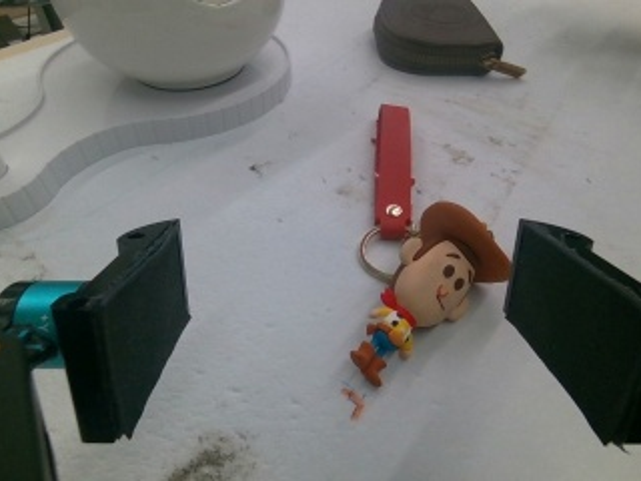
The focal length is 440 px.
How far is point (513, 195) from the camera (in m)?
0.225
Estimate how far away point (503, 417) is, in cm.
14.4
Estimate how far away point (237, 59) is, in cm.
25.4
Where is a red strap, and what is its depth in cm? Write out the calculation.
Pixel: (391, 205)
Edge pixels: (375, 172), (411, 172)
Apparent size = 411 − 375 = 36 px
True size ≈ 1.8 cm
Distance from the camera = focal length × true size / apparent size = 440 × 1.8 / 36 = 22.0 cm
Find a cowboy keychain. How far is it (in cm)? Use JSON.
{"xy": [453, 257], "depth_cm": 16.2}
